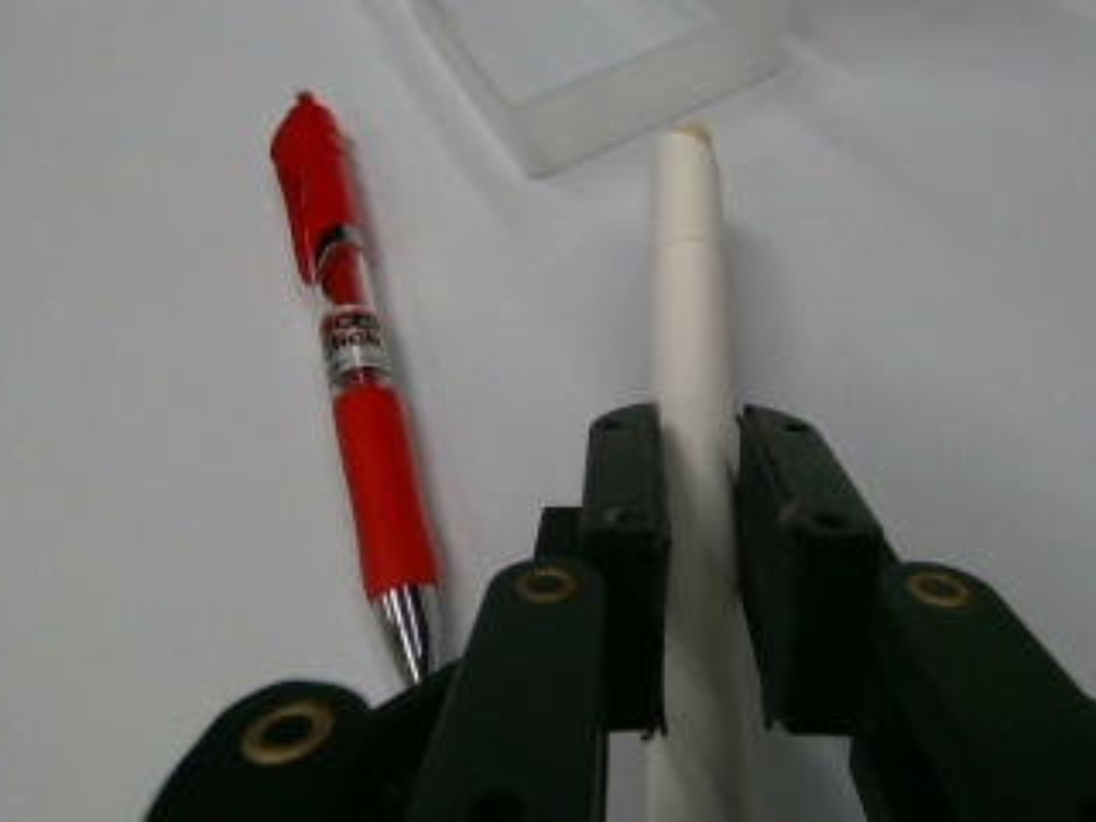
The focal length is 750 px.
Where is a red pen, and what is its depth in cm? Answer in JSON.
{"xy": [306, 152], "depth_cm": 16.6}
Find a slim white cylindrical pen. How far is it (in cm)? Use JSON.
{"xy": [700, 779], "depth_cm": 7.6}
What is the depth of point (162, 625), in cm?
12.6
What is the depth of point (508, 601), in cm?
6.5
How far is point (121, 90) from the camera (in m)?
0.20
